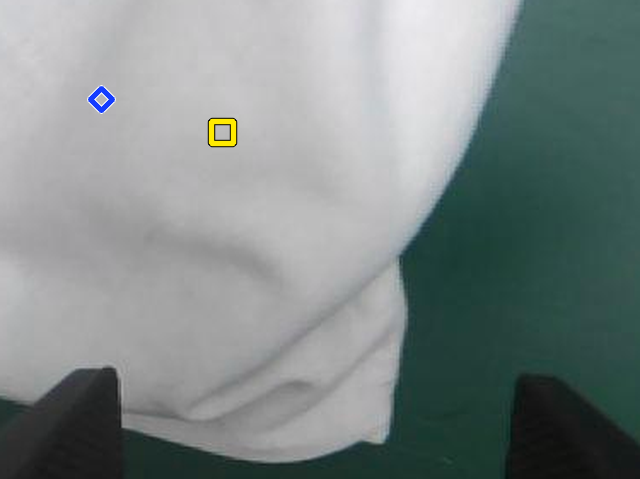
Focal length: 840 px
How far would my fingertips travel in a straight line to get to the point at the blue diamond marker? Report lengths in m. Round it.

0.08 meters

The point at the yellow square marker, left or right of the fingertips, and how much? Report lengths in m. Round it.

0.02 meters to the left

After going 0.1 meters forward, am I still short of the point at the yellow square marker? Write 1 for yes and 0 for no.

0

